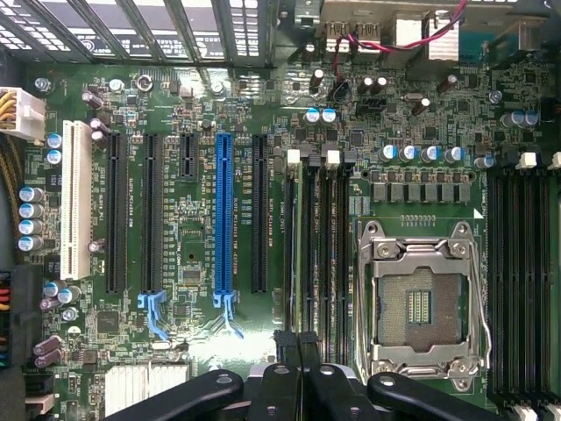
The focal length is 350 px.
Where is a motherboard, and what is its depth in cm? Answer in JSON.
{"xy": [224, 208], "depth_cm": 19.8}
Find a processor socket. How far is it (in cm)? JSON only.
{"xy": [419, 320], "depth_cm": 20.5}
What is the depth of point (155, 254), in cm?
19.9
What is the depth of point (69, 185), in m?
0.186
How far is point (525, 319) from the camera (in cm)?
20.9
